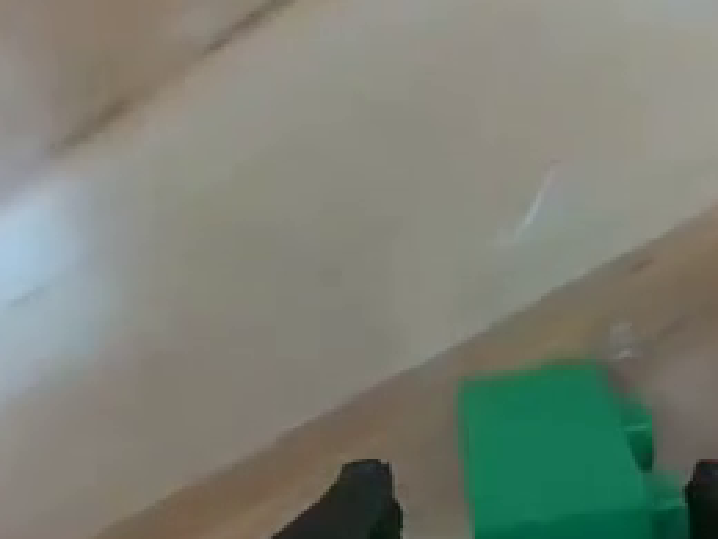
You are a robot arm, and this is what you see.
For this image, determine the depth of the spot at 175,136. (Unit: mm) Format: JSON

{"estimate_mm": 108}

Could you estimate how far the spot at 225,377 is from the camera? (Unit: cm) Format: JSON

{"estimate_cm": 12.0}

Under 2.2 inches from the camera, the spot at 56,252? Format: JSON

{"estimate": false}

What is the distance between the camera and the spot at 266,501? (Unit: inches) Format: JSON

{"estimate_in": 5.0}

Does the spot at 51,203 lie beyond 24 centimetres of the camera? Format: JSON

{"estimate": false}

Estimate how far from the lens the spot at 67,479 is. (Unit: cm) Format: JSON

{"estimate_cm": 12.8}

